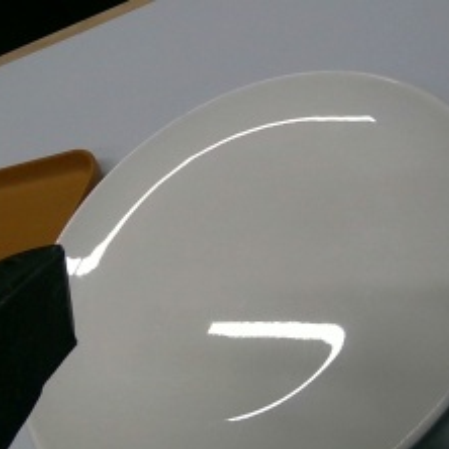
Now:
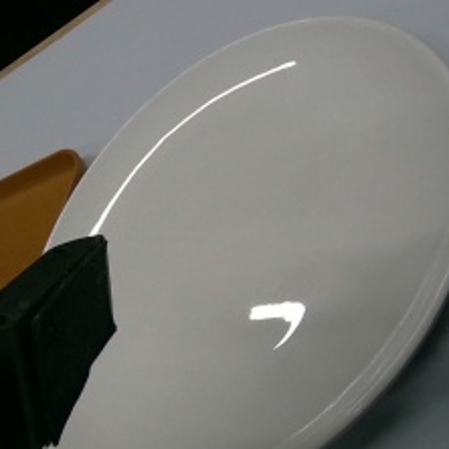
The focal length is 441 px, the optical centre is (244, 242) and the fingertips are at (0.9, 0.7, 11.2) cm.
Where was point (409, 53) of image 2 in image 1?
[446, 121]
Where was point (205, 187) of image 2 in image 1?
[227, 211]
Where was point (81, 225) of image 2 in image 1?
[94, 230]
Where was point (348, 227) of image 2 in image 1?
[373, 271]
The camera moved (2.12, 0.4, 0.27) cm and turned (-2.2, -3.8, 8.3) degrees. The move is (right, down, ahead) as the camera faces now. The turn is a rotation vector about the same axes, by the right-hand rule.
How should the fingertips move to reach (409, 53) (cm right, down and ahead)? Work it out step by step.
Same point in image 1: (446, 121)
Lens distortion: small
Corrected for the turn = (446, 121) rotated by (2.2, 3.8, -8.3) degrees = (463, 67)
Disparity in x = 463 − 409 = 54 px
Pixels from centre = 463 − 244 = 219 px
Depth = (focal length × move right − pixels from centre × move ahead) ÷ disparity = (441 × 2.12 − 219 × 0.27) ÷ 54 = (934.92 − 59.13) ÷ 54 = 875.79 ÷ 54 = 16.2 cm
Right of the camera = (x − centre x) × depth ÷ focal length = (409 − 244) × 16.2 ÷ 441 = 6.1 cm
Down from the camera = (y − centre y) × depth ÷ focal length = (53 − 242) × 16.2 ÷ 441 = -6.9 cm
From the fingertips = (right, down, depth) − fingertips = (6.1, -6.9, 16.2) − (0.9, 0.7, 11.2) = (5.2, -7.6, 5.0) cm
Would the fingertips close on that exact spot? no
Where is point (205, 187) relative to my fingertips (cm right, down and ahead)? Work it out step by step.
Same point in image 1: (227, 211)
Lens distortion: small
Corrected for the turn = (227, 211) rotated by (2.2, 3.8, -8.3) degrees = (251, 195)
Disparity in x = 251 − 205 = 46 px
Pixels from centre = 251 − 244 = 7 px
Depth = (focal length × move right − pixels from centre × move ahead) ÷ disparity = (441 × 2.12 − 7 × 0.27) ÷ 46 = (934.92 − 1.89) ÷ 46 = 933.03 ÷ 46 = 20.3 cm
Right of the camera = (x − centre x) × depth ÷ focal length = (205 − 244) × 20.3 ÷ 441 = -1.8 cm
Down from the camera = (y − centre y) × depth ÷ focal length = (187 − 242) × 20.3 ÷ 441 = -2.5 cm
From the fingertips = (right, down, depth) − fingertips = (-1.8, -2.5, 20.3) − (0.9, 0.7, 11.2) = (-2.7, -3.2, 9.1) cm
Would the fingertips close on that exact spot? no
